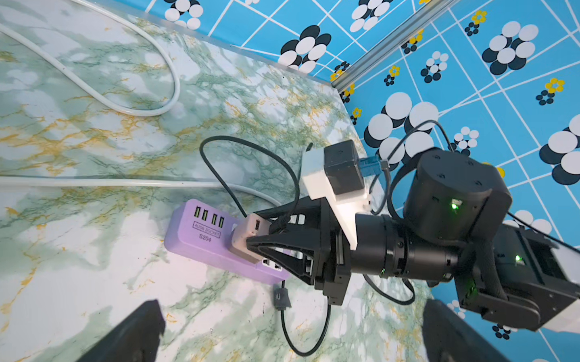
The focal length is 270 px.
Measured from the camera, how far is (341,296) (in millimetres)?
269

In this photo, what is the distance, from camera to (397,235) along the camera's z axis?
0.888 ft

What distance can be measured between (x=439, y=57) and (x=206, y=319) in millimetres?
816

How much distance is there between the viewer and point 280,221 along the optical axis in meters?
0.29

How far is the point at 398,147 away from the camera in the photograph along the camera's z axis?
2.670 feet

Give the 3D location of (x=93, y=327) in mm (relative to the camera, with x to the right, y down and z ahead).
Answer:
(-165, 114, 233)

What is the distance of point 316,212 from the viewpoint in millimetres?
283

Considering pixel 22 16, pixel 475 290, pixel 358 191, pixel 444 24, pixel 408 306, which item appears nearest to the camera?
pixel 358 191

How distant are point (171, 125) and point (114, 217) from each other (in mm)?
144

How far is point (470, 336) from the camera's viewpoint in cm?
7.9

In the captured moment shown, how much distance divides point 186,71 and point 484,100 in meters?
0.72

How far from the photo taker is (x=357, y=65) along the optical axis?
0.84 metres

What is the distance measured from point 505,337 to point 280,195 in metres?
0.68

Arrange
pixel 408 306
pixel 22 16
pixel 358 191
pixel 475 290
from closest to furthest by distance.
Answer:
1. pixel 358 191
2. pixel 475 290
3. pixel 22 16
4. pixel 408 306

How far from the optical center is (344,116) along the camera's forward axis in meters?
0.83

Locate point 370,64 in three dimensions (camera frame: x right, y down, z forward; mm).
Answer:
(252, -343, 828)

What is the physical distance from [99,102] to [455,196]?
37.7 centimetres

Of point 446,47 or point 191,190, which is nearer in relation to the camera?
point 191,190

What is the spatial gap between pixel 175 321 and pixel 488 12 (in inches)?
35.56

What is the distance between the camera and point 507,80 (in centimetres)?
66.0

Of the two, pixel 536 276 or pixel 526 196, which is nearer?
pixel 536 276

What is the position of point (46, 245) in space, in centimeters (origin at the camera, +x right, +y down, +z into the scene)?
(-20.5, 5.1, 22.9)
